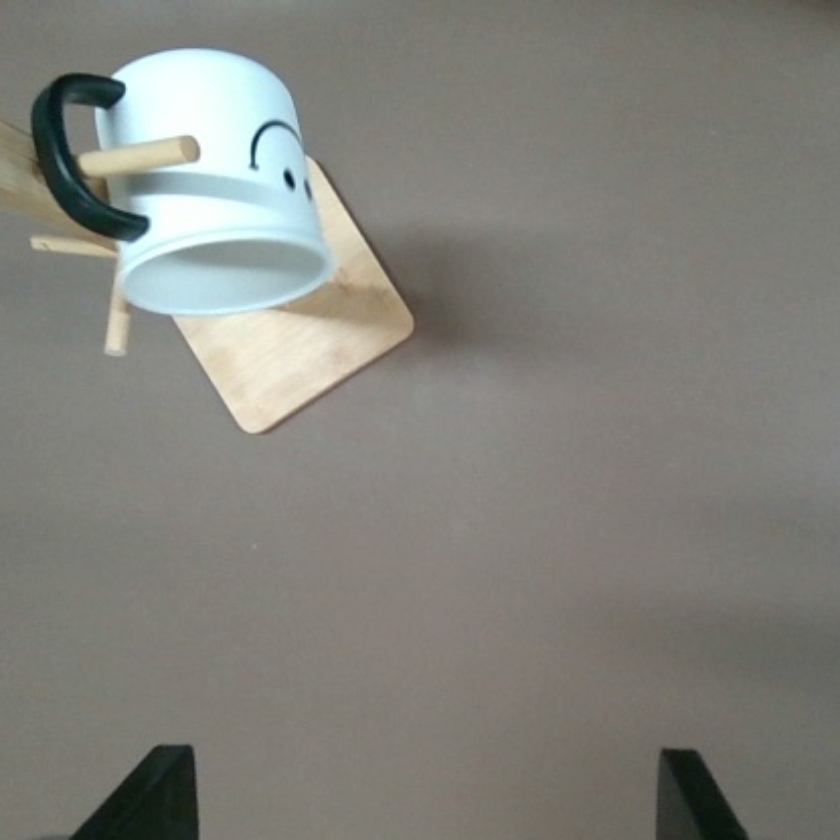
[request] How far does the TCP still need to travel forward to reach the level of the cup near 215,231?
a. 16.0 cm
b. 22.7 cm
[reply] a
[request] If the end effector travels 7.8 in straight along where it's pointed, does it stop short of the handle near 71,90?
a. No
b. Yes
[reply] a
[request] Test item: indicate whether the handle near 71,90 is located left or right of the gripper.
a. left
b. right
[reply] a
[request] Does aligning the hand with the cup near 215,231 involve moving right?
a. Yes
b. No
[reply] b
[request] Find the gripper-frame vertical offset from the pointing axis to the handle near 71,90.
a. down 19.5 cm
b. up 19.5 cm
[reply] b
